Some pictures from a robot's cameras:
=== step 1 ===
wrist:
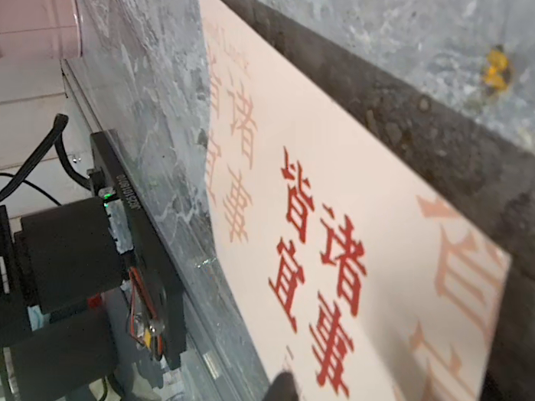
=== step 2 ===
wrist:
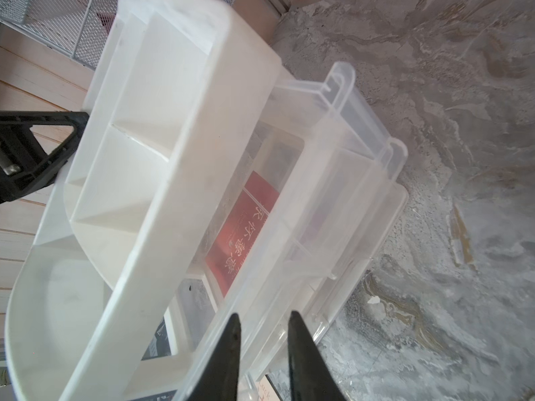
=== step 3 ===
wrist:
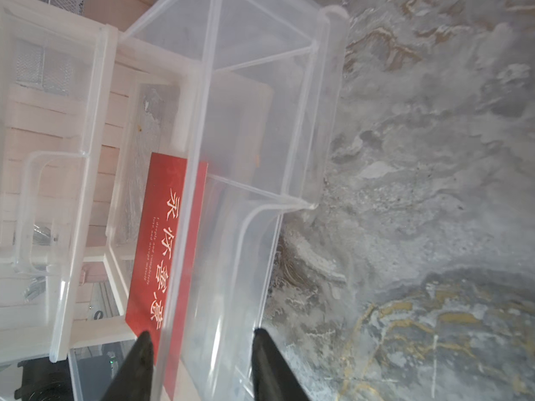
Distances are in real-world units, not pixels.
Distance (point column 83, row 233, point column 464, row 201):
214 mm
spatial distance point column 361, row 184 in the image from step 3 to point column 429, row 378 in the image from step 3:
93 mm
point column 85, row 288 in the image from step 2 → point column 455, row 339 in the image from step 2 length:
321 mm
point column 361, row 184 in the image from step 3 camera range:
187 mm
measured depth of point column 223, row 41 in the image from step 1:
161 mm
